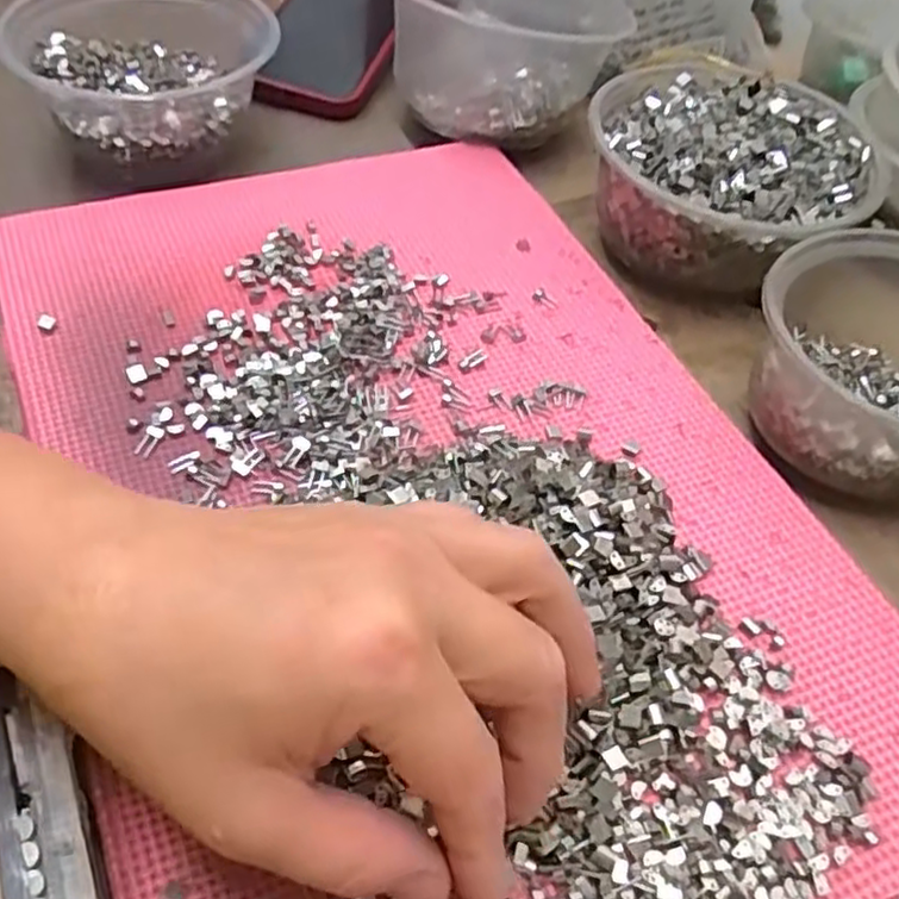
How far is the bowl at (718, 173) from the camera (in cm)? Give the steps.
Edge pixels: (596, 173), (885, 173)
Physical size ≈ 14.2 cm
Apparent size = 885 - 596 = 289 px
Focal length ≈ 810 px
Depth = focal length × physical size / apparent size = 810 × 14.2 / 289 = 39.8 cm
